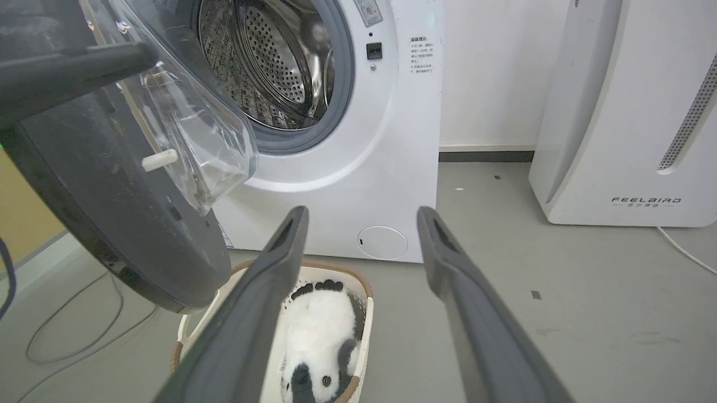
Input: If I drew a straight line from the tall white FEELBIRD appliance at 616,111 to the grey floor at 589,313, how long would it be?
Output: about 39.6 cm
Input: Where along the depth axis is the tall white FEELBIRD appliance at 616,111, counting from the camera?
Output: about 49.9 cm
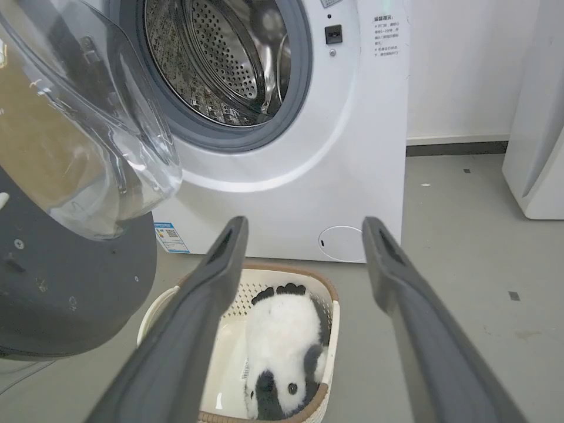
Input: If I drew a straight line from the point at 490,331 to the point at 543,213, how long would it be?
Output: about 34.3 cm
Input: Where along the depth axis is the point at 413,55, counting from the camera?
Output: about 78.0 cm
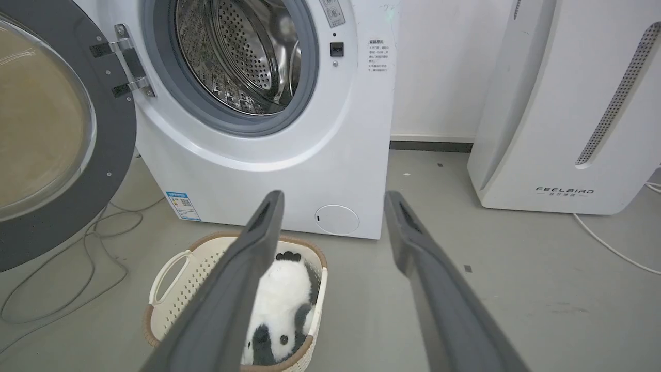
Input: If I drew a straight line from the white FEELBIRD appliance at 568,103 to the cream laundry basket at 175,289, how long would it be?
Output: about 88.8 cm
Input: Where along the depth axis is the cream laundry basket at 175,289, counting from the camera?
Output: about 48.0 cm
